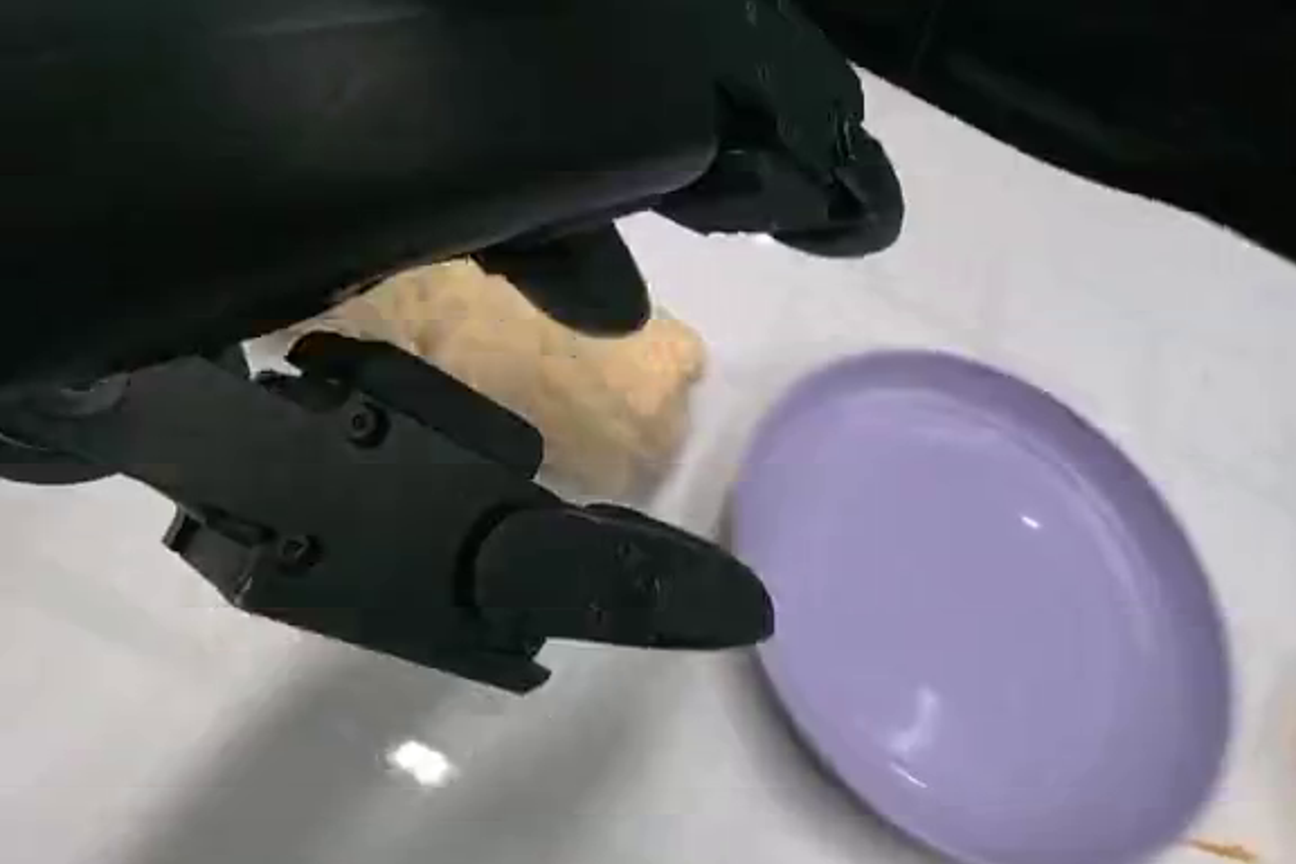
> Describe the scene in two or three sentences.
A black robotic hand reaches over a glossy white surface, with a soft-looking tan object partly hidden behind its fingers. To the right is a shallow, round purple dish with nothing in it. Dark areas fill the upper right corner.
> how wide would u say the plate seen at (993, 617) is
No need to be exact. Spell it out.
one hundred ninety-six millimetres
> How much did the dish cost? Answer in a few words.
Can't tell from the photo.
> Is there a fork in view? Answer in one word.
No
